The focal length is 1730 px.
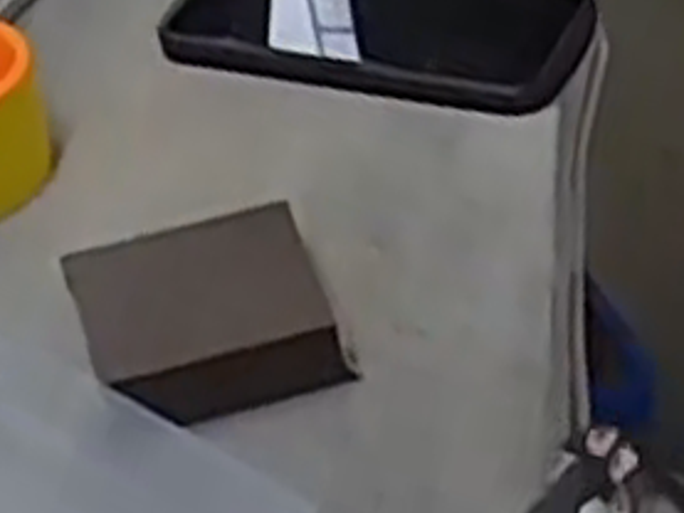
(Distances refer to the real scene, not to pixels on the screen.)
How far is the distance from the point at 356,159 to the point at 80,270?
0.389ft

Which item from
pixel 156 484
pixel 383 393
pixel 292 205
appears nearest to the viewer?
pixel 156 484

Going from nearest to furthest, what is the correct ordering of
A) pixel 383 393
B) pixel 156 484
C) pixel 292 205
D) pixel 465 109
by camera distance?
pixel 156 484
pixel 383 393
pixel 292 205
pixel 465 109

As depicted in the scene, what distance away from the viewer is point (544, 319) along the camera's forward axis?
1.806 feet

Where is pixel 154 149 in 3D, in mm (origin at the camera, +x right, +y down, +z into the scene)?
(-68, -39, 625)

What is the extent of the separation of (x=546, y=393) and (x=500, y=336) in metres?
0.032

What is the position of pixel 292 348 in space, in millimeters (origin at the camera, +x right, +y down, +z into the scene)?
(-15, 28, 520)

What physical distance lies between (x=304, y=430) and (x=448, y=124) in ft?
0.547

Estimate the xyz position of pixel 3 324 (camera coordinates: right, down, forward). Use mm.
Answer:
(-108, 22, 548)

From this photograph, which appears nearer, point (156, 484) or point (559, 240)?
point (156, 484)

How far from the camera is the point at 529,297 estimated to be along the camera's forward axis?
0.558 metres

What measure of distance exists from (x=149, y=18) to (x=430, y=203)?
0.546 feet

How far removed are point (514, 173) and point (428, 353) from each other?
0.342 feet

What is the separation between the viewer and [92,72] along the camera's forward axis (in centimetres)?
66.7

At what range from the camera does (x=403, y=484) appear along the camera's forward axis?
495mm

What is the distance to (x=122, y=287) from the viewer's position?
0.538 metres

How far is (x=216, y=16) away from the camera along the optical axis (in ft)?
2.225

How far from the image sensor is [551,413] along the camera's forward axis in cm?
50.6

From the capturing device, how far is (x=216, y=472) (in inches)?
18.31

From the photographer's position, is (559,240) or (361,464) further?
(559,240)

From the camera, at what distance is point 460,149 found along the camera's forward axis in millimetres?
628

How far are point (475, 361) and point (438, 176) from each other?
0.323 ft

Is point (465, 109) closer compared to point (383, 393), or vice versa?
point (383, 393)
